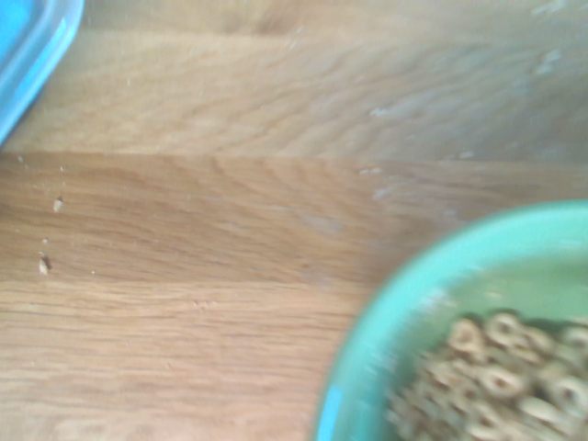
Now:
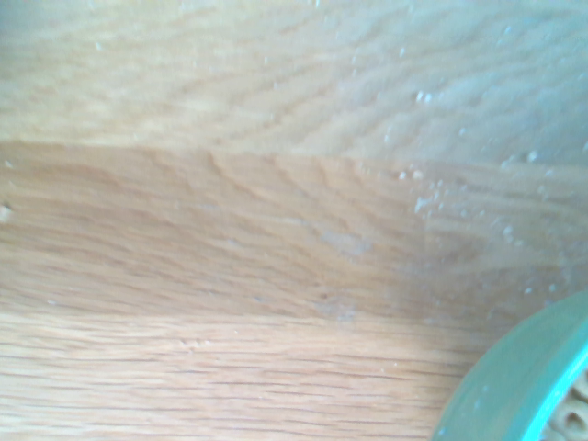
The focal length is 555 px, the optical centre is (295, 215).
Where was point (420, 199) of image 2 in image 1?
[379, 190]
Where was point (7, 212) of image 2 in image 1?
[60, 204]
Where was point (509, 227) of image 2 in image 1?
[451, 209]
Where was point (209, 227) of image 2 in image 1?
[215, 213]
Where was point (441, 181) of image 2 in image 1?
[395, 175]
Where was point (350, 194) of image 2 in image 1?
[323, 186]
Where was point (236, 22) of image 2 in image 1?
[233, 60]
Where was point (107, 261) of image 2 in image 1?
[136, 241]
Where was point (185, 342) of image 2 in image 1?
[197, 302]
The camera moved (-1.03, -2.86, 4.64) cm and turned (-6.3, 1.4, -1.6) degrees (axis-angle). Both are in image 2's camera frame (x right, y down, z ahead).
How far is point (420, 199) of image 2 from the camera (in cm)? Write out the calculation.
In image 1: (379, 190)
Lens distortion: small
With the camera's turn undone = (379, 190) rotated by (6.3, -1.4, 1.6) degrees = (368, 131)
Shift in y = 131 - 199 = -68 px
Pixels from centre = 131 - 215 = -84 px
Depth = (focal length * move down - pixels from centre * move ahead) / shift = (555 * (-2.86) - (-84) * 4.64) / (-68) = (-1587.3 - (-389.76)) / (-68) = -1197.54 / (-68) = 17.6 cm
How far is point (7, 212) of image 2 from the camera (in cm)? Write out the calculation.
In image 1: (60, 204)
Lens distortion: small
With the camera's turn undone = (60, 204) rotated by (6.3, -1.4, 1.6) degrees = (43, 135)
Shift in y = 135 - 212 = -77 px
Pixels from centre = 135 - 215 = -80 px
Depth = (focal length * move down - pixels from centre * move ahead) / shift = (555 * (-2.86) - (-80) * 4.64) / (-77) = (-1587.3 - (-371.2)) / (-77) = -1216.1 / (-77) = 15.8 cm
